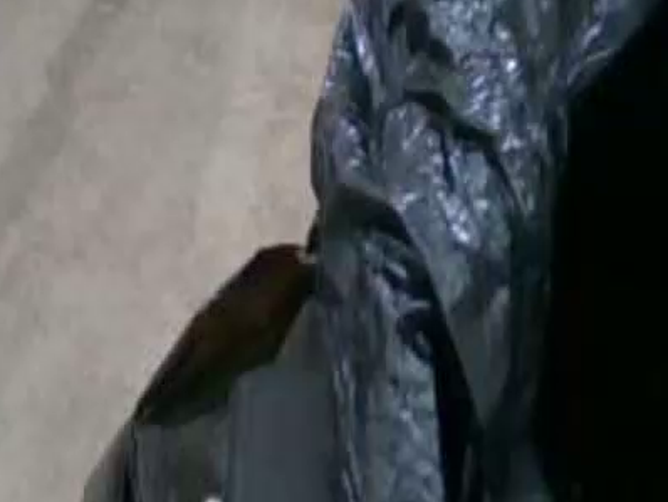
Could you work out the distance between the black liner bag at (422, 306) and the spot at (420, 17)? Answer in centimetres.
About 3.3 centimetres.
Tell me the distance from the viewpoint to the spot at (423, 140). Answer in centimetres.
About 11.3 centimetres from the camera.
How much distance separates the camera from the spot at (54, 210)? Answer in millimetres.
Around 770 millimetres.
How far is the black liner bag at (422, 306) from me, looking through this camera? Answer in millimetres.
Roughly 104 millimetres.
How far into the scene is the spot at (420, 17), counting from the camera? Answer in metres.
Roughly 0.119 metres.
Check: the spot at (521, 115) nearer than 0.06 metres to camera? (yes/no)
no
